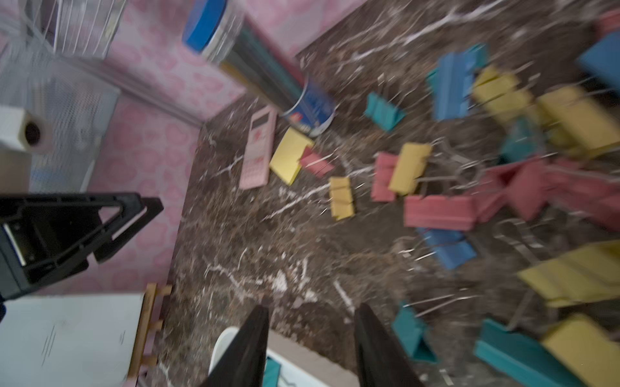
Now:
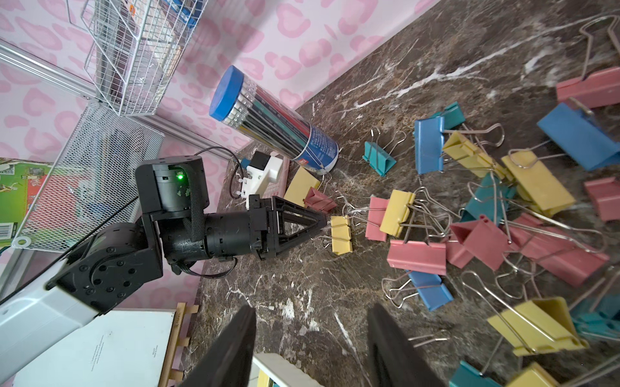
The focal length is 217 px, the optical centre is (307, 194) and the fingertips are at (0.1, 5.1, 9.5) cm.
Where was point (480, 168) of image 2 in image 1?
[512, 111]
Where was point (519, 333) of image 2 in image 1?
[561, 284]
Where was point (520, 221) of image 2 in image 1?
[560, 164]
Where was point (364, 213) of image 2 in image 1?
[367, 174]
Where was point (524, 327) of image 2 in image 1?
[570, 276]
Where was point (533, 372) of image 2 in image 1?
[579, 323]
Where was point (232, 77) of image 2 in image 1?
out of view
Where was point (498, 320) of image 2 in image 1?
[535, 271]
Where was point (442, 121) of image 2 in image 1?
[473, 57]
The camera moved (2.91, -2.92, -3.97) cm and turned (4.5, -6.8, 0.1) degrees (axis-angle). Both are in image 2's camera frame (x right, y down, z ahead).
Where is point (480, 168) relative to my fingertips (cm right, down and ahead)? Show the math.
Match in image 1: (512, 111)
Lens distortion: small
Without the rotation = (512, 111) rotated by (-4.5, 6.8, -0.1) degrees = (560, 120)
Disparity in x = 560 - 480 = 80 px
Pixels from centre = 560 - 307 = 253 px
Depth = (focal length * move right - pixels from centre * move ahead) / disparity = (217 * 2.91 - 253 * (-3.97)) / 80 = (631.47 - (-1004.41)) / 80 = 1635.88 / 80 = 20.4 cm
Right of the camera ~ 16.3 cm
Down from the camera ~ -2.2 cm
Offset = (right, down, depth) - fingertips = (16.3, -2.2, 20.4) - (0.1, 5.1, 9.5) = (16.2, -7.3, 10.9) cm
Between the fingers? no
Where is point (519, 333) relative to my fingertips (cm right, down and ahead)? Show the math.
Match in image 1: (561, 284)
Lens distortion: small
Without the rotation = (561, 284) rotated by (-4.5, 6.8, -0.1) degrees = (646, 322)
Disparity in x = 646 - 519 = 127 px
Pixels from centre = 646 - 307 = 339 px
Depth = (focal length * move right - pixels from centre * move ahead) / disparity = (217 * 2.91 - 339 * (-3.97)) / 127 = (631.47 - (-1345.83)) / 127 = 1977.3 / 127 = 15.6 cm
Right of the camera ~ 15.3 cm
Down from the camera ~ 9.4 cm
Offset = (right, down, depth) - fingertips = (15.3, 9.4, 15.6) - (0.1, 5.1, 9.5) = (15.2, 4.3, 6.1) cm
Between the fingers? no
